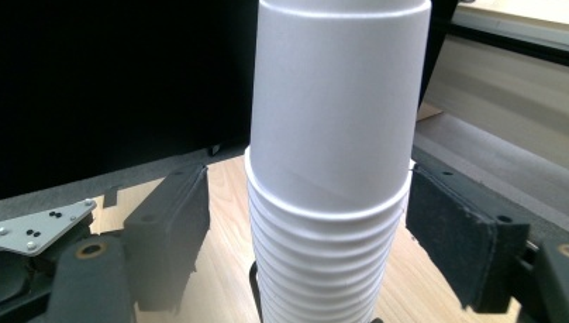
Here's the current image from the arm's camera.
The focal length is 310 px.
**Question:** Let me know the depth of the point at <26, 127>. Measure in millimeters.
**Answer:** 1032 millimeters.

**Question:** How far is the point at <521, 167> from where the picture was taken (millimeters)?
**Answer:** 1614 millimeters.

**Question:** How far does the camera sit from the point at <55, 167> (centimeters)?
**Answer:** 116.7 centimeters.

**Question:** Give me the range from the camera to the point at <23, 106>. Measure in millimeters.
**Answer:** 992 millimeters.

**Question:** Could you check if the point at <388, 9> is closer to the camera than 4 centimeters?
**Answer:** No.

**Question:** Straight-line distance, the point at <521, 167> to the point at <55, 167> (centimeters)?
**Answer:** 218.4 centimeters.

